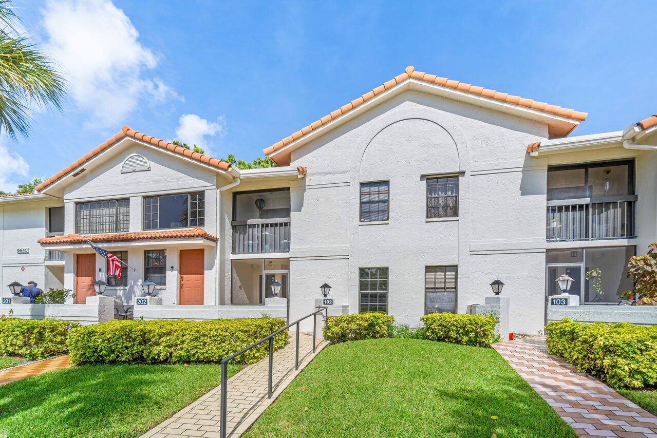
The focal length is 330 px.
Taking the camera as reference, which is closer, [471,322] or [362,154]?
[471,322]

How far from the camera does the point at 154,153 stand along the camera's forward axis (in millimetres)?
13328

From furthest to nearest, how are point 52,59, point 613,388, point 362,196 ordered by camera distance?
point 362,196 > point 52,59 > point 613,388

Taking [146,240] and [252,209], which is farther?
[252,209]

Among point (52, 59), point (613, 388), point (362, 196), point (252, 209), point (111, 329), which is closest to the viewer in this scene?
point (613, 388)

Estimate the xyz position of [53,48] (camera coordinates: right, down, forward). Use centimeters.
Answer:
(-561, -348, 667)

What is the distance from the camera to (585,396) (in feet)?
17.5

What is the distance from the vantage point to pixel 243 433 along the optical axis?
4.34m

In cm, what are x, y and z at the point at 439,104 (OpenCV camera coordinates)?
(382, -393, 1121)

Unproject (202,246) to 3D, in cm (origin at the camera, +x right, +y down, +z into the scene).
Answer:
(-470, 103, 1218)

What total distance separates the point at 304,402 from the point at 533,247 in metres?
8.54

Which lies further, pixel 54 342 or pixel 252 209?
pixel 252 209

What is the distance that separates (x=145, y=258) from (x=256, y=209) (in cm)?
475

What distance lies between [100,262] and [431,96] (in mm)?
14302

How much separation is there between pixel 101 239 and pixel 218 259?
457 centimetres

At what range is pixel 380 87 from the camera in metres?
11.4

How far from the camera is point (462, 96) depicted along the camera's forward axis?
1079cm

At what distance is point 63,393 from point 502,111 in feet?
42.9

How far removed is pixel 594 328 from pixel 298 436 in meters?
6.19

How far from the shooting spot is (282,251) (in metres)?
12.7

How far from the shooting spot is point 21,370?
7.84 metres

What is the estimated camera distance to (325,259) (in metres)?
11.9

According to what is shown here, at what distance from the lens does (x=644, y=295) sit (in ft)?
27.3
